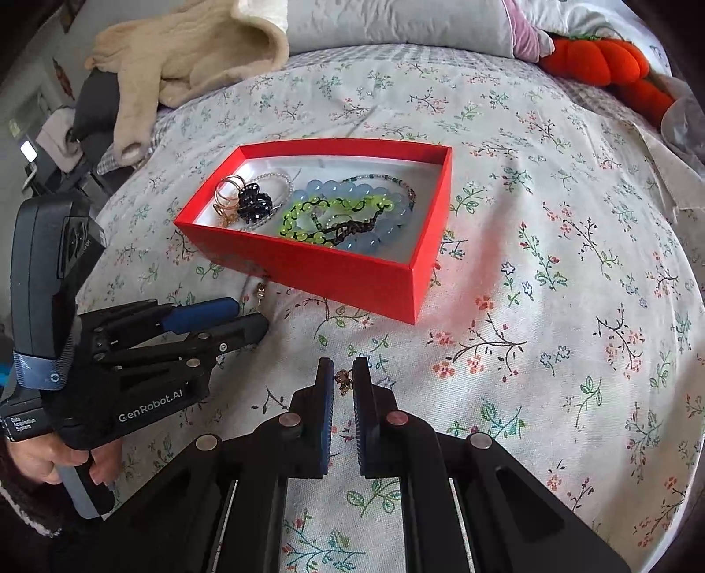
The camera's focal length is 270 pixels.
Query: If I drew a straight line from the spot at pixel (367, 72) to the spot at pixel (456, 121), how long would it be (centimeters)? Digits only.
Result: 17.4
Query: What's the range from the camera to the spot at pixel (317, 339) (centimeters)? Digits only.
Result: 15.8
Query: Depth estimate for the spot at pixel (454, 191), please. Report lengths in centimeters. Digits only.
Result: 19.4
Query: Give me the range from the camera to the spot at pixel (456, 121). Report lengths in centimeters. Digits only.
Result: 27.2
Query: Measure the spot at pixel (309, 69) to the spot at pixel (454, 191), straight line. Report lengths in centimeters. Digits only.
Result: 38.2
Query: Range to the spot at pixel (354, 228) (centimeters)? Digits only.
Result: 12.8
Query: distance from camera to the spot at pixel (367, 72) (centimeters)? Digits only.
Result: 31.8
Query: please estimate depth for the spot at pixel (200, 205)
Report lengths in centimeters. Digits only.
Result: 18.9
